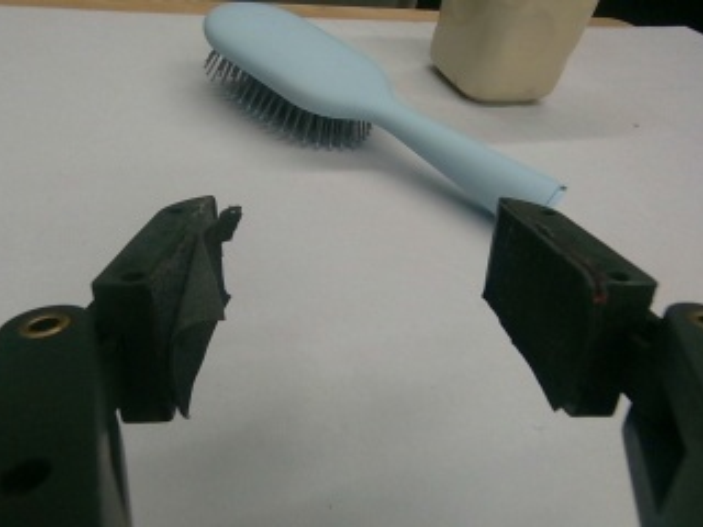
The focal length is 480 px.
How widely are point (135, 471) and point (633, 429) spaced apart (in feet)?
0.402

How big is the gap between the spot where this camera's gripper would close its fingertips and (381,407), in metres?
0.075

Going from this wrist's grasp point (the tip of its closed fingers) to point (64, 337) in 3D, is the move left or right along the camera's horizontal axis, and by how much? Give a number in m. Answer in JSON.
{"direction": "left", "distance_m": 0.043}

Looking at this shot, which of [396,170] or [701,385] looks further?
[396,170]

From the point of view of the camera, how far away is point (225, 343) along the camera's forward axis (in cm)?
16.6

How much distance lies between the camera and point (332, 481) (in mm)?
139

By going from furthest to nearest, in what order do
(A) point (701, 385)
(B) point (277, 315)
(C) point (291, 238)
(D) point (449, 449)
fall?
(C) point (291, 238), (B) point (277, 315), (D) point (449, 449), (A) point (701, 385)

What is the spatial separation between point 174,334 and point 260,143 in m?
0.198

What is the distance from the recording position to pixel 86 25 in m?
0.334

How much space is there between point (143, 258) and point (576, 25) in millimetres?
343

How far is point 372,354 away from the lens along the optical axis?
6.86 inches

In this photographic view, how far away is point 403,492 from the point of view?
0.463ft

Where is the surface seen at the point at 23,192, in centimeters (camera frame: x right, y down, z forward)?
(-14.3, -3.1, 20.2)

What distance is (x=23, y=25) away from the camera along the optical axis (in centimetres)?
31.6

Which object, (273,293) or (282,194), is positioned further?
(282,194)

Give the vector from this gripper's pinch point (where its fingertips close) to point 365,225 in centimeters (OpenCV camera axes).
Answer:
(0.6, -1.4, 12.0)

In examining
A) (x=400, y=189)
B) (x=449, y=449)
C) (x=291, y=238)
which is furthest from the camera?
(x=400, y=189)

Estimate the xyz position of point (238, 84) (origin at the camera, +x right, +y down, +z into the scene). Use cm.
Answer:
(-7.3, -11.5, 30.3)

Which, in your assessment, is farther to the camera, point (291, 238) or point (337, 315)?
point (291, 238)

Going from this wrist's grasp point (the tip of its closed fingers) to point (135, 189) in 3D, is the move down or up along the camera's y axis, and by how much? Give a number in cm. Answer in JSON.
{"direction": "up", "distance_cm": 2.9}

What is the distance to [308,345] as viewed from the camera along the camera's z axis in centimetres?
17.2

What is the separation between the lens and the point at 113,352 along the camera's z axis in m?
0.072

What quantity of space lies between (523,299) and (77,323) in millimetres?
82

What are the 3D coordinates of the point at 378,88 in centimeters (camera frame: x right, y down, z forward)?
(1.5, -9.5, 26.1)

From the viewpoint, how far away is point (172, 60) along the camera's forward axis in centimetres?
31.7

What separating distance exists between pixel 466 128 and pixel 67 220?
0.795 ft

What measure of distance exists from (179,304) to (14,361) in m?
0.027
